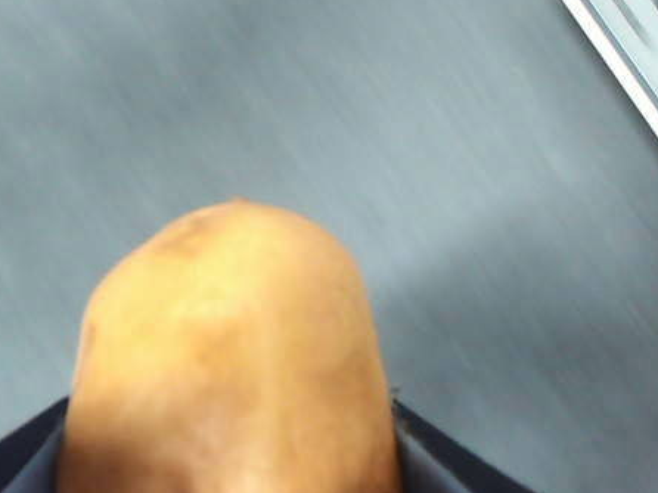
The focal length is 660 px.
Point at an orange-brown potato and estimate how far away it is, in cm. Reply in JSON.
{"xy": [227, 458], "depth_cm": 8.8}
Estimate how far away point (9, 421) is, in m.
0.349
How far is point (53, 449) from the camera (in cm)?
10.8
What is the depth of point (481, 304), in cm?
35.9
